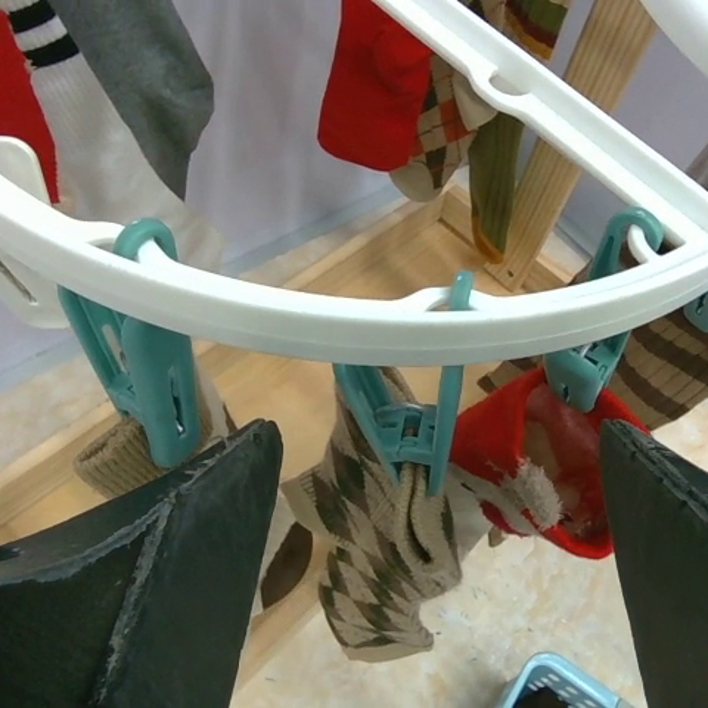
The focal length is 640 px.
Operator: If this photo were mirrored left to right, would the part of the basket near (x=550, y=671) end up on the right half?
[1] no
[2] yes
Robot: 1
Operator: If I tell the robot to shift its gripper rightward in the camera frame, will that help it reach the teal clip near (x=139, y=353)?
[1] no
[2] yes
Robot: 1
